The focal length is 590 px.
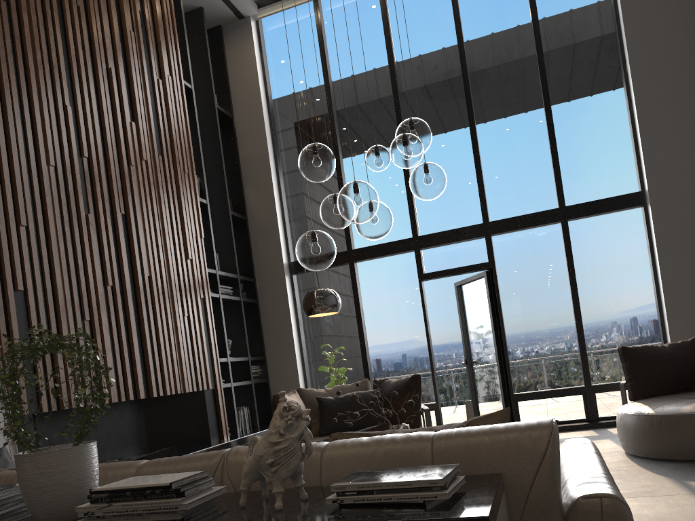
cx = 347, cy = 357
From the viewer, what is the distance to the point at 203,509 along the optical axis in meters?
1.56

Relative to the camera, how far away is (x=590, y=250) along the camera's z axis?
267 inches

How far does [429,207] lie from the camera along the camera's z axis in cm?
733

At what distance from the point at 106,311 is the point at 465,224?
4317 mm

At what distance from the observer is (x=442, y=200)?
287 inches

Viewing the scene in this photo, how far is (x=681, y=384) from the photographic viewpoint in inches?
208

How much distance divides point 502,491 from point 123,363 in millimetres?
4105

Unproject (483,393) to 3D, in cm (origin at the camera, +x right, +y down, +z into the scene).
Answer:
(174, 47, 761)

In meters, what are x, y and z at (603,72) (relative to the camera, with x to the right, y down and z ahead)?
(2.88, -3.20, 6.69)

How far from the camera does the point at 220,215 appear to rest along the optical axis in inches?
291

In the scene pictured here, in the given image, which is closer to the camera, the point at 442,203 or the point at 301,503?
the point at 301,503

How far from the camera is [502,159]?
23.1 feet

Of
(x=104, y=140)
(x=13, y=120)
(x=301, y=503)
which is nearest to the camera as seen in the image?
(x=301, y=503)

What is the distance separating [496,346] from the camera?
23.2 feet

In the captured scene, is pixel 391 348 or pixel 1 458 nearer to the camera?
pixel 1 458

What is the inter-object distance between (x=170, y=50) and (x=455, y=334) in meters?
19.7

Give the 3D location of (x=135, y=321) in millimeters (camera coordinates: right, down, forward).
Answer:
(-1829, -304, 5124)

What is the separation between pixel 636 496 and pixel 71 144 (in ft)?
15.7

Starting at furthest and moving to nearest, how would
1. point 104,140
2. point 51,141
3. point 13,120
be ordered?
1. point 104,140
2. point 51,141
3. point 13,120

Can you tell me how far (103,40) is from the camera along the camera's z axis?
17.2ft

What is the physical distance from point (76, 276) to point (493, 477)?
4.02 metres

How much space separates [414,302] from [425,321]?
0.98 feet
